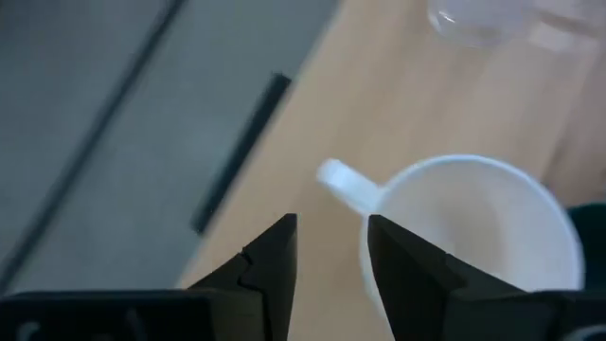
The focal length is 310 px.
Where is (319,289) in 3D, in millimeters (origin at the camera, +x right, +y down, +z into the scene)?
(10, 85, 224)

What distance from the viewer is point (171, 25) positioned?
1484 millimetres

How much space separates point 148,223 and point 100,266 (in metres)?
0.27

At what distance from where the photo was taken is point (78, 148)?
141.9 centimetres

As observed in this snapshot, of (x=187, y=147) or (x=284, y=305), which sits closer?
(x=284, y=305)

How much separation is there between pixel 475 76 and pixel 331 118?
11.6cm

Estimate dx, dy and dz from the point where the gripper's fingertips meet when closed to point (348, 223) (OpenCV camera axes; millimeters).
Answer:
(22, 18, 120)

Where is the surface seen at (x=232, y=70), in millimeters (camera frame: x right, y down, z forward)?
(-331, -466, 1384)

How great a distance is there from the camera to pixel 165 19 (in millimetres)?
1496

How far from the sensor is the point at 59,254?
1.32m

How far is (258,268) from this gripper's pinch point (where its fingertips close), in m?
0.05

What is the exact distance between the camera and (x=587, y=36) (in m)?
0.23

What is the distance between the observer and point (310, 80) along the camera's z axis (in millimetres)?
255

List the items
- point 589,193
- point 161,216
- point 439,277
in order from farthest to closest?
point 161,216 → point 589,193 → point 439,277

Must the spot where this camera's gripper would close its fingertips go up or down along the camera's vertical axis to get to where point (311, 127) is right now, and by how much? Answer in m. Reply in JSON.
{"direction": "up", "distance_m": 0.056}

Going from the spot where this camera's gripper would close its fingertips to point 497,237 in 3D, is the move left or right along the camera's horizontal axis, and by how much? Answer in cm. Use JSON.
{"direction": "right", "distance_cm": 9.1}

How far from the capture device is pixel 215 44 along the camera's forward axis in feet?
4.67

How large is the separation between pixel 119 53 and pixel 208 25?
469 millimetres

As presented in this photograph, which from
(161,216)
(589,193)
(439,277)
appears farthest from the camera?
(161,216)

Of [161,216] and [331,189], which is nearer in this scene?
[331,189]

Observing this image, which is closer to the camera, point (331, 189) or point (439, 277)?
point (439, 277)

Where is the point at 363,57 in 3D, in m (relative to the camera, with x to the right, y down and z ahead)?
(0.048, -0.096, 0.253)

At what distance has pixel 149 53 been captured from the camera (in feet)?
4.82

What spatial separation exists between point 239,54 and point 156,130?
507 millimetres

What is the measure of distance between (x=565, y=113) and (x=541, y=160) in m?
0.04

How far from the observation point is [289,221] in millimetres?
98

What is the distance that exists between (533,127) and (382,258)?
0.678 ft
